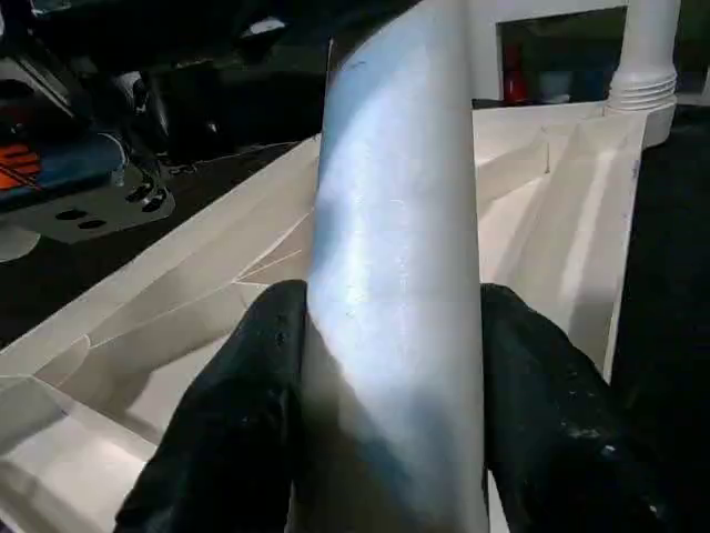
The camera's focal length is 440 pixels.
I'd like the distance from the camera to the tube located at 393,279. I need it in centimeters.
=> 8.9 cm.
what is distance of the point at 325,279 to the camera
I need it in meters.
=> 0.095 m.
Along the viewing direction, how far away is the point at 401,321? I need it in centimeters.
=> 8.6 cm.
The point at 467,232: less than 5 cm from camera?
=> No.
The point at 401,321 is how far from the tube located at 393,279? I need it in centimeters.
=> 0.9 cm.
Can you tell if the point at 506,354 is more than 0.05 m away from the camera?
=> Yes.
